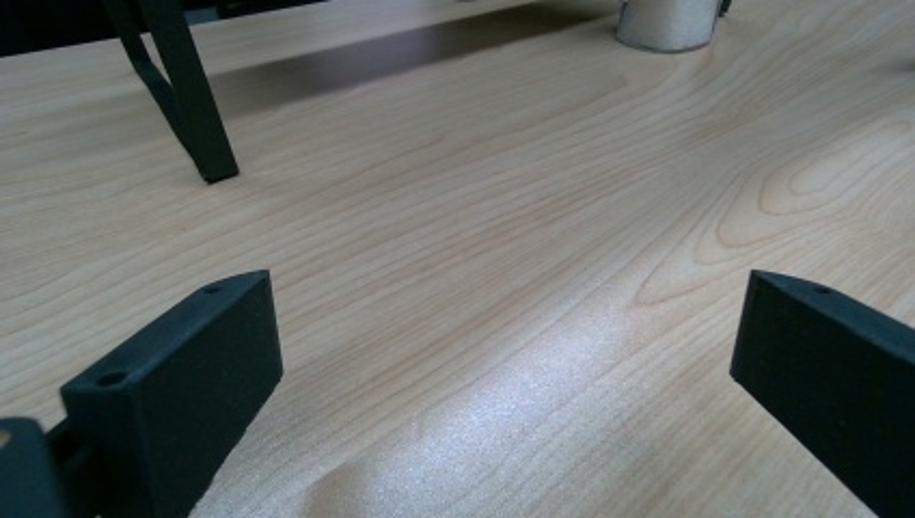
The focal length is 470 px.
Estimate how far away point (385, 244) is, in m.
0.231
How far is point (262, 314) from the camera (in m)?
0.086
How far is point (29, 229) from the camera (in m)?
0.252
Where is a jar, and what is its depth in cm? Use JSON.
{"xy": [667, 22], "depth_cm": 42.4}
